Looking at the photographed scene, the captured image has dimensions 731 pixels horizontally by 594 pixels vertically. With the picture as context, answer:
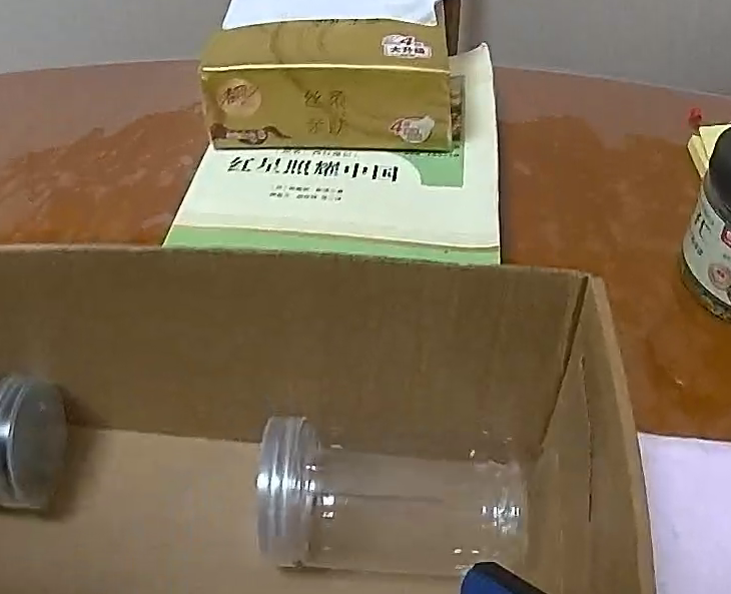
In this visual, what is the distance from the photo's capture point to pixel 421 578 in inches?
10.31

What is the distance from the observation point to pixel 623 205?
41.7cm

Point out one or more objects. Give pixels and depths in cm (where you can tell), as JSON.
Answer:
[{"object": "tissue box", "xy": [331, 90], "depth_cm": 38.0}, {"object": "empty clear jar", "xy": [391, 495]}, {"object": "open cardboard box", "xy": [209, 305], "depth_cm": 24.3}]

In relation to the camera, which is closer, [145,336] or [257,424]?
[145,336]

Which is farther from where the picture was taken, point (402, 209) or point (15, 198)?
point (15, 198)

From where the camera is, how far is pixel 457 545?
260mm

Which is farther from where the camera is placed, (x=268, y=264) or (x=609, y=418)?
(x=268, y=264)

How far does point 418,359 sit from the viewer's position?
0.25 m

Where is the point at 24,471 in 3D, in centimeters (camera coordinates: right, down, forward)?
(-12.7, 6.4, 25.4)

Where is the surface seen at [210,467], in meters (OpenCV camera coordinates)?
(-0.062, 0.069, 0.293)

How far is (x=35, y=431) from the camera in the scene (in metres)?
0.26

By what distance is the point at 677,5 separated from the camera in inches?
42.62

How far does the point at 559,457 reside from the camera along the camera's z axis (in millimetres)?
250

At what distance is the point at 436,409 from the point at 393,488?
0.107ft

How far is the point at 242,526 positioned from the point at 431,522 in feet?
0.24

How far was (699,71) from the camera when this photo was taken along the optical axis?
116.1 cm

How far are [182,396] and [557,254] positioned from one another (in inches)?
8.37

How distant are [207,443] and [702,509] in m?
0.21
